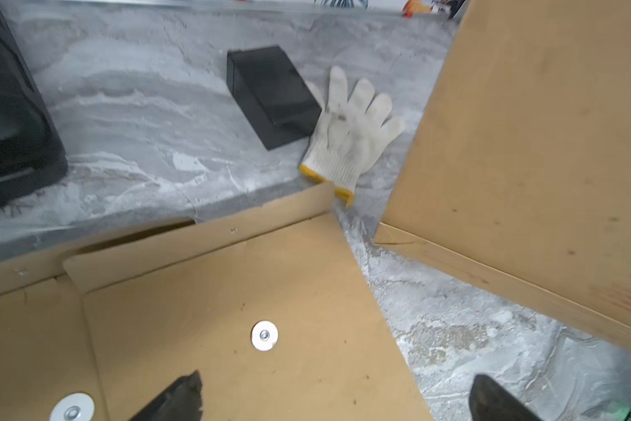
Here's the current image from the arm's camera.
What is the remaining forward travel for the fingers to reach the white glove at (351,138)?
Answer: It's 0.352 meters.
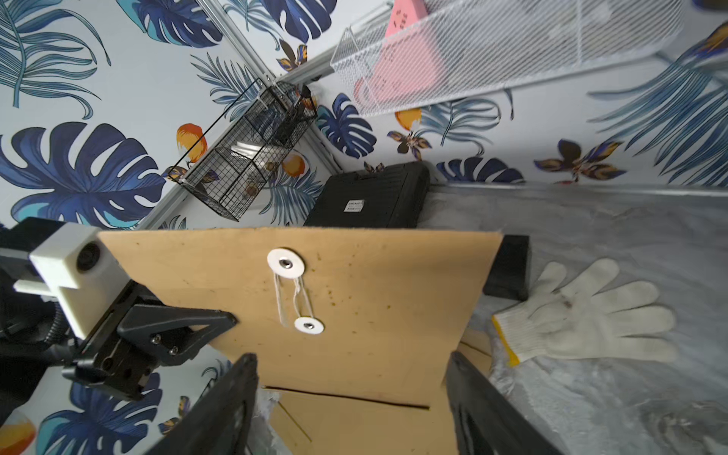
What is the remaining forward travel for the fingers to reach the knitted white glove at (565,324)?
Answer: It's 0.223 meters.
